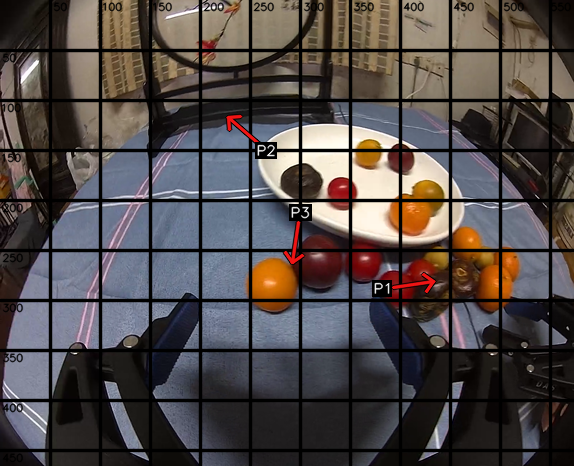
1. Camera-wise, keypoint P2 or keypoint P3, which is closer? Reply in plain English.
Keypoint P3.
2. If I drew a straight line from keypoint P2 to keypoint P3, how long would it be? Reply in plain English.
Straight line: 354mm.
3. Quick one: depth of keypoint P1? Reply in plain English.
About 130mm.
